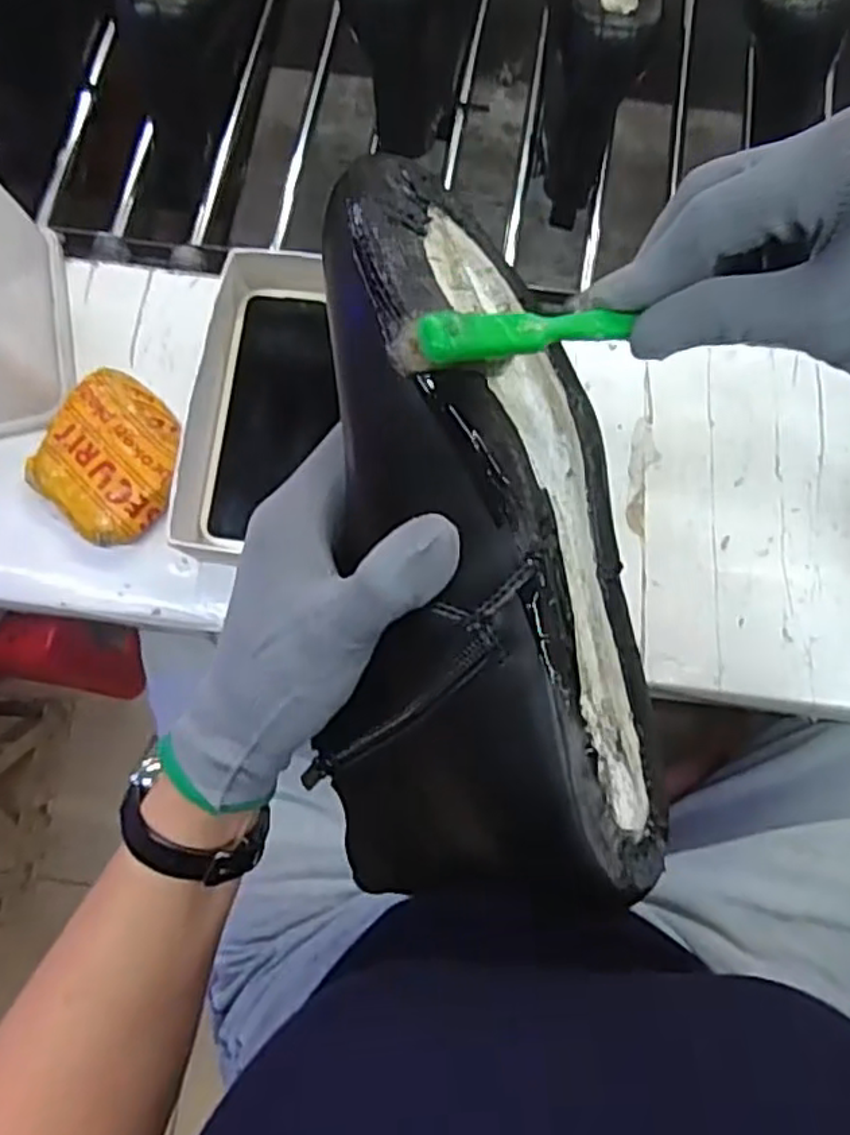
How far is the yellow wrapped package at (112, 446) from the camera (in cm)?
47.9
